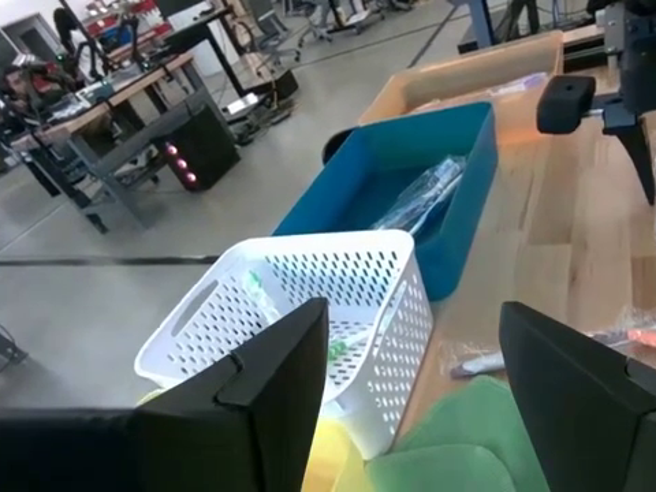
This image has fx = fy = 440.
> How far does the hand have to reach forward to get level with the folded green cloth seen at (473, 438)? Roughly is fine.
That'd be 12 cm.
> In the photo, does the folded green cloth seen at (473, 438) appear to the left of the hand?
No.
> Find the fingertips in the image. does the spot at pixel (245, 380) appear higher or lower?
In the image, the spot at pixel (245, 380) appears lower than the fingertips.
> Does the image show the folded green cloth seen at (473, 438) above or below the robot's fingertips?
The folded green cloth seen at (473, 438) appears below the robot's fingertips in the image.
